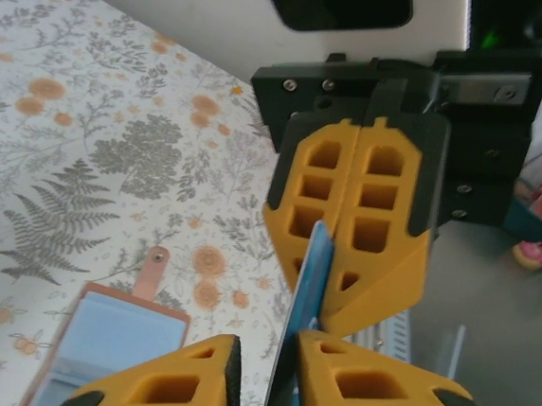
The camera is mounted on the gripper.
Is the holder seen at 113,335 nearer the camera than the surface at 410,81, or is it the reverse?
the surface at 410,81
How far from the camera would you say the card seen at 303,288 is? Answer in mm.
93 millimetres
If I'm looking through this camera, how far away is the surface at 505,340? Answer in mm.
574 millimetres
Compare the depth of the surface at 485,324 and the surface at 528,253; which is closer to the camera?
the surface at 485,324
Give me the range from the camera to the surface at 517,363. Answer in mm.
552 millimetres
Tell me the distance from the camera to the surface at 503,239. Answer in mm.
766 millimetres
